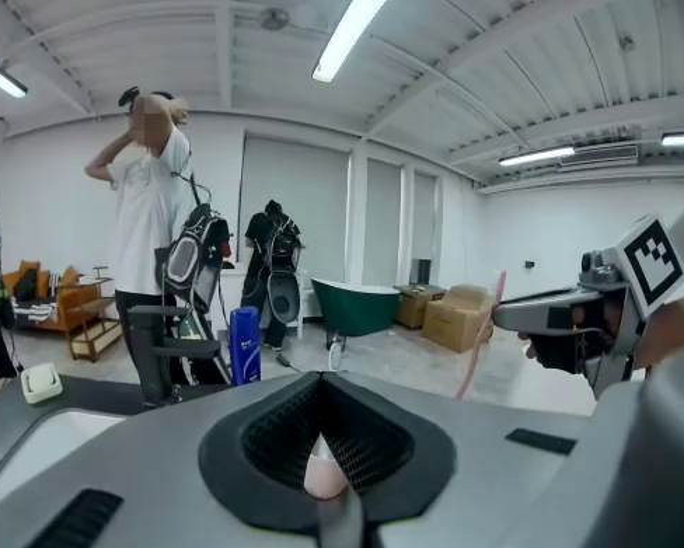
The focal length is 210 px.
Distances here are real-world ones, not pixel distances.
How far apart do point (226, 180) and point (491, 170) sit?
4.938 meters

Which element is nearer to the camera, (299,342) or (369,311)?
(299,342)

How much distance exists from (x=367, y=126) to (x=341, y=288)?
2308 millimetres

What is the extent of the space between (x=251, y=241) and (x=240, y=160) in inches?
49.84

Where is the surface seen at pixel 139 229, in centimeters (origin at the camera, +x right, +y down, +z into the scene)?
(-67.3, -14.9, 51.7)

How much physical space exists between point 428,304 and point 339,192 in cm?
198.3

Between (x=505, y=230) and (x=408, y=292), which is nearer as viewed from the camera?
(x=408, y=292)

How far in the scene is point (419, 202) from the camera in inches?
141.90

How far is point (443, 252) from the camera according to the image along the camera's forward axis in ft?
12.584

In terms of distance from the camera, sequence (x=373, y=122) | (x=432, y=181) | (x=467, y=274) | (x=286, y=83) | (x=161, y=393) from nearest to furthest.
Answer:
(x=161, y=393), (x=286, y=83), (x=373, y=122), (x=432, y=181), (x=467, y=274)

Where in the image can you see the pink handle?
[473, 367]

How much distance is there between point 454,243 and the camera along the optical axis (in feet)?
12.982

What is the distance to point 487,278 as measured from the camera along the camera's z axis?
4.304 m

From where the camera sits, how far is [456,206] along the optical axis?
389.3 cm

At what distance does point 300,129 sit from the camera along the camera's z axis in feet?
8.236

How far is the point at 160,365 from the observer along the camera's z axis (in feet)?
0.871

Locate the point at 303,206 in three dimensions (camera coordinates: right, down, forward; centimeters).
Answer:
(-52.1, -93.0, 279.0)

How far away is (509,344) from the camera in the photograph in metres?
2.365
